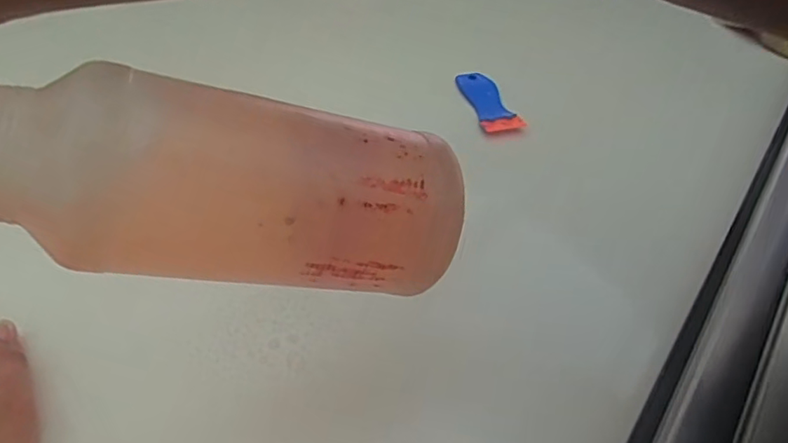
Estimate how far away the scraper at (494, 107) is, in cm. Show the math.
Endpoints: (463, 73), (508, 132)
Actual size: about 7.1 cm
Size in the image = sqrt((508 - 463)^2 + (132 - 73)^2) = 74 px
Focal length: about 560 px
Distance from the camera = focal length * actual size / size in the image = 560 * 7.1 / 74 = 53.7 cm
